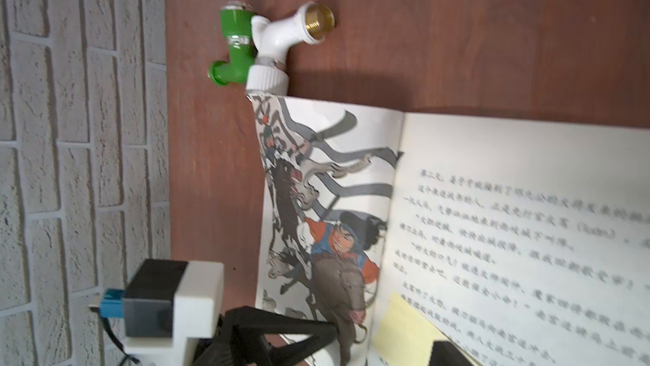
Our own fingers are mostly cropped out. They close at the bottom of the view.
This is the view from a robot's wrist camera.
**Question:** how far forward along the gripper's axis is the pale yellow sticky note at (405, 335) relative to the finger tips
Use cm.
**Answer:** About 8.2 centimetres

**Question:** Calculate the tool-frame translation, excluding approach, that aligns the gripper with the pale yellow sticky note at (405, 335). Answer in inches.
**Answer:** Right by 1.9 inches and down by 3.5 inches

